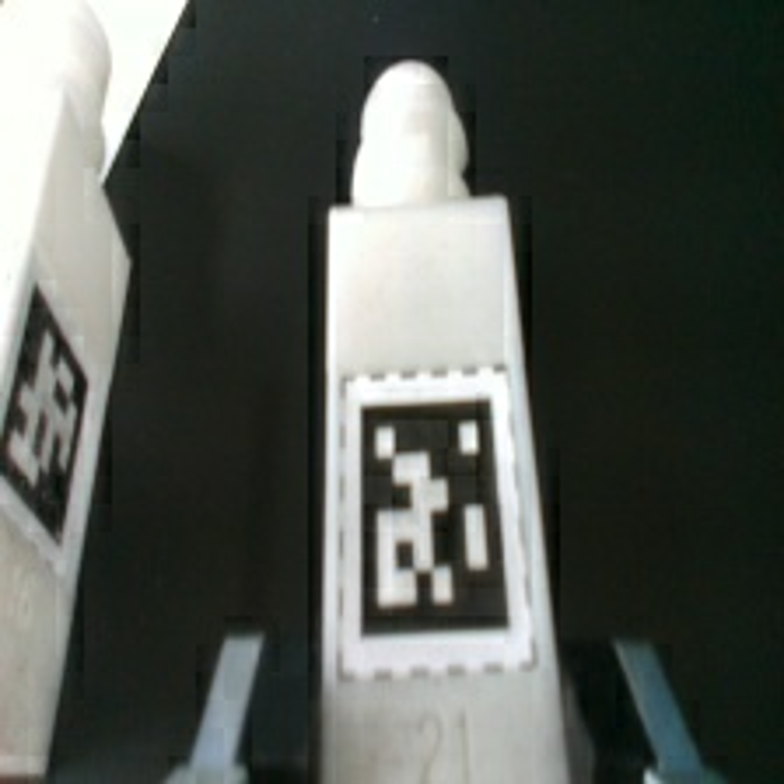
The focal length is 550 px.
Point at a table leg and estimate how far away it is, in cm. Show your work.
Position in the image: (428, 351)
Endpoints: (327, 423), (530, 423)
Apparent size = 530 - 327 = 203 px
Actual size: about 3.0 cm
Distance = focal length * actual size / apparent size = 550 * 3.0 / 203 = 8.1 cm
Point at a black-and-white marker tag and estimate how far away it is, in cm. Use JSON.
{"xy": [428, 519], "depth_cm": 7.7}
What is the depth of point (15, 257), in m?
0.087
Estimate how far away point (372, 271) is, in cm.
8.9
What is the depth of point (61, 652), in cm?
9.3
